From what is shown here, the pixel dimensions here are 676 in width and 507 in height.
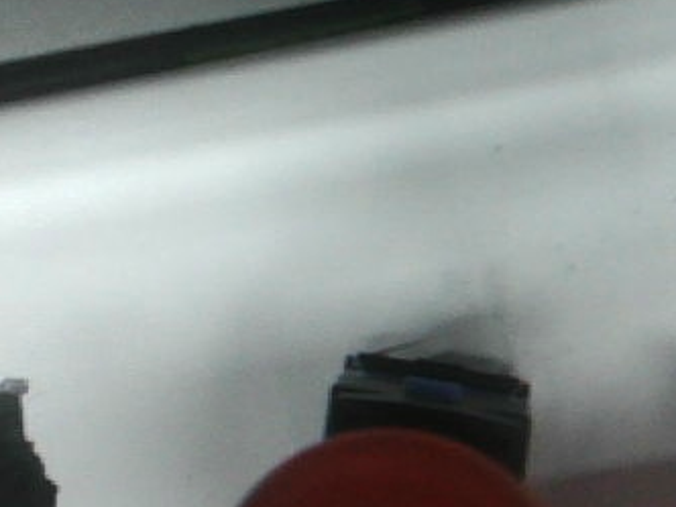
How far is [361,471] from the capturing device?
101mm

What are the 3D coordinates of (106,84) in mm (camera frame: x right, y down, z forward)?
(-40, -30, 181)

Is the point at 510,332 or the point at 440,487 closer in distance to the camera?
the point at 440,487

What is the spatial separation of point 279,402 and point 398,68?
0.062 metres

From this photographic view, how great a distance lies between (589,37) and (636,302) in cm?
4.6

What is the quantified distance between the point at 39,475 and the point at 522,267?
9.7 centimetres

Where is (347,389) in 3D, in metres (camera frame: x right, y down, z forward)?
(0.001, 0.019, 0.140)

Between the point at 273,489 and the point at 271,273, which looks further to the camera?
the point at 271,273

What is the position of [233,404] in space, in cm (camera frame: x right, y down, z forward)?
(-1.8, 2.6, 17.7)

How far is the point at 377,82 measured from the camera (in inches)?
6.86

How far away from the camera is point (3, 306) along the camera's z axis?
18.2cm

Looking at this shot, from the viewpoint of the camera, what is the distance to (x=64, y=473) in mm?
180

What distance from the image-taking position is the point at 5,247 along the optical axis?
182 millimetres

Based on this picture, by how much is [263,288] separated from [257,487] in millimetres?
74

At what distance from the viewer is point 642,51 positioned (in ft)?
0.552

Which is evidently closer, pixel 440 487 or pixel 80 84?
pixel 440 487

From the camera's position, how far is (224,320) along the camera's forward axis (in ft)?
0.581

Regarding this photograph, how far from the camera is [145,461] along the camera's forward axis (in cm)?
17.8

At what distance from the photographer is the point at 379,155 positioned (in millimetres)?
174

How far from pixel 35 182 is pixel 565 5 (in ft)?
0.321

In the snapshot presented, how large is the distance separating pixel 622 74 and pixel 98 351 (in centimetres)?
10.3
